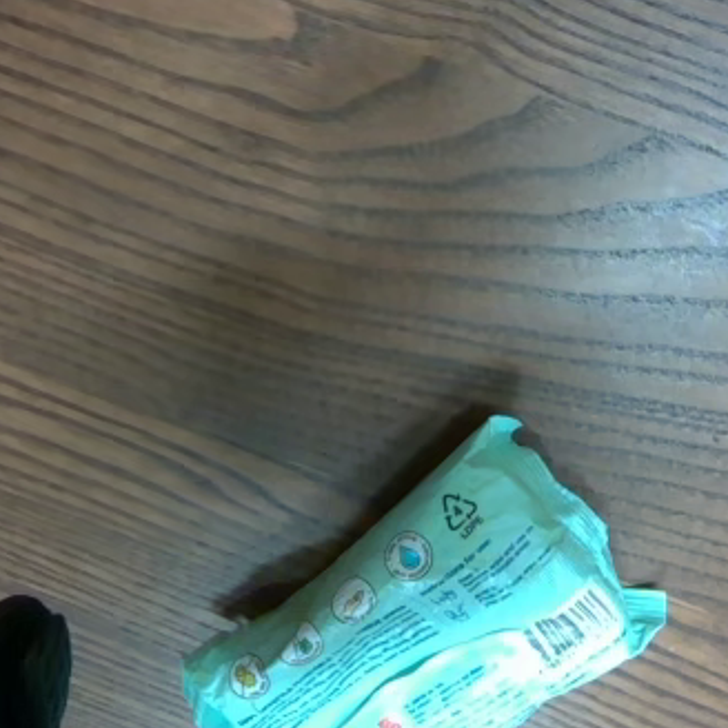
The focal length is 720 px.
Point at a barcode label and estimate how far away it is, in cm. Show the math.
Location: (571, 635)
Endpoints: (540, 655), (612, 607)
Apparent span = √((612 - 540)² + (655 - 607)²) = 87 px
True span ≈ 2.4 cm
Distance = focal length · true span / apparent span = 720 · 2.4 / 87 = 19.9 cm
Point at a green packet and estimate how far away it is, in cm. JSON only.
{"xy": [469, 613], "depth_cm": 19.3}
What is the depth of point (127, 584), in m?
0.231
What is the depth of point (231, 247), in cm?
20.5
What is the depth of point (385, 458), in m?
0.213
